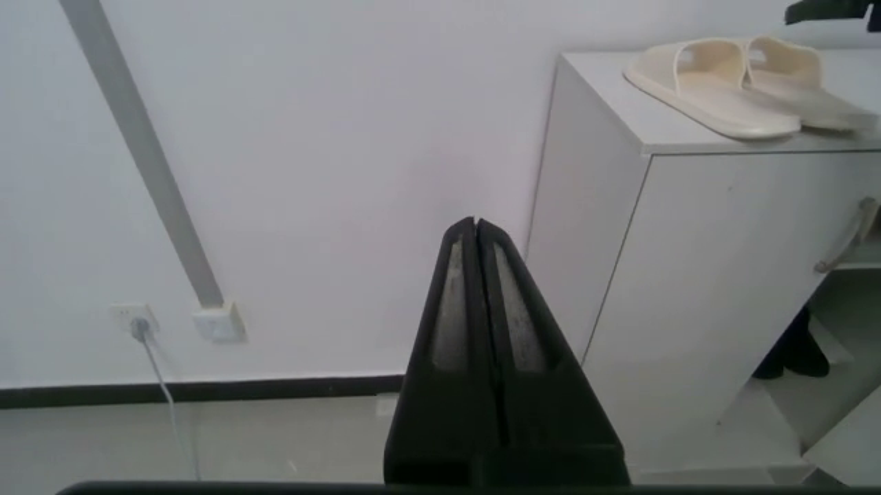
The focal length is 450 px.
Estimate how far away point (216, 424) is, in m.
0.999
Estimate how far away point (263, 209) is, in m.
0.714
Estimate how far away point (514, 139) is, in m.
0.661
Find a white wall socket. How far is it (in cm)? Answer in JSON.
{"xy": [218, 322], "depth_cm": 84.1}
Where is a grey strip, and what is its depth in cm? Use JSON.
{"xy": [167, 200], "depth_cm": 67.6}
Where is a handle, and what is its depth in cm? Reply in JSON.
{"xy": [828, 266], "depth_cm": 46.4}
